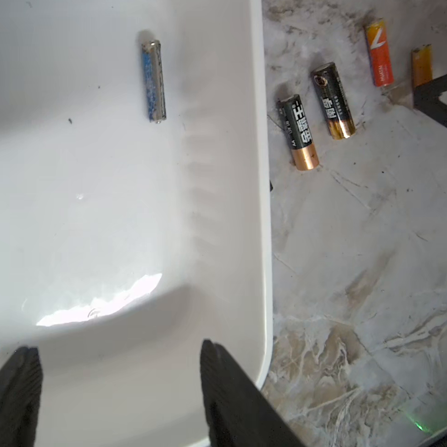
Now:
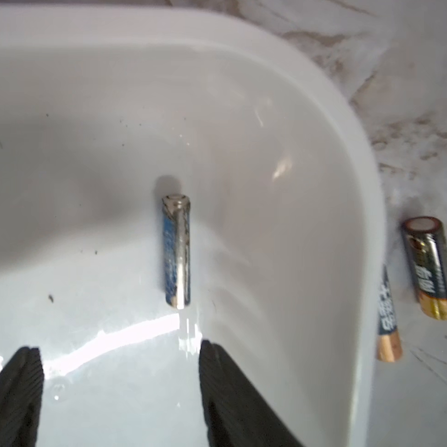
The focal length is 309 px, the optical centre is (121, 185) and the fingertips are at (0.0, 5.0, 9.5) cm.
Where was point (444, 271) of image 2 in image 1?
[341, 100]
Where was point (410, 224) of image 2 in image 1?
[316, 69]
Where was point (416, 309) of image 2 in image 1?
[330, 139]
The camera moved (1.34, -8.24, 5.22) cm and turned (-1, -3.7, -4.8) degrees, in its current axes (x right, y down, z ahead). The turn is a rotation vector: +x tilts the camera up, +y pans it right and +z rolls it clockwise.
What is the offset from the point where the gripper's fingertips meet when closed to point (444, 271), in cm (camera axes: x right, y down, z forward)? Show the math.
Match in image 1: (341, 100)
Lens distortion: small, but non-square pixels can throw off triangulation
Depth by eye ≈ 14.2 cm
Right of the camera ≈ 14.9 cm
Down from the camera ≈ 3.7 cm
From the fingertips = (right, down, depth) - fingertips = (14.9, 3.7, 14.2) - (0.0, 5.0, 9.5) = (14.9, -1.3, 4.7) cm
Between the fingers? no
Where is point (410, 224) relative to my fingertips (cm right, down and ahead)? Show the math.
Match in image 1: (316, 69)
Lens distortion: small, but non-square pixels can throw off triangulation
Depth by eye ≈ 14.7 cm
Right of the camera ≈ 13.8 cm
Down from the camera ≈ 1.7 cm
From the fingertips = (right, down, depth) - fingertips = (13.8, 1.7, 14.7) - (0.0, 5.0, 9.5) = (13.8, -3.3, 5.2) cm
Between the fingers? no
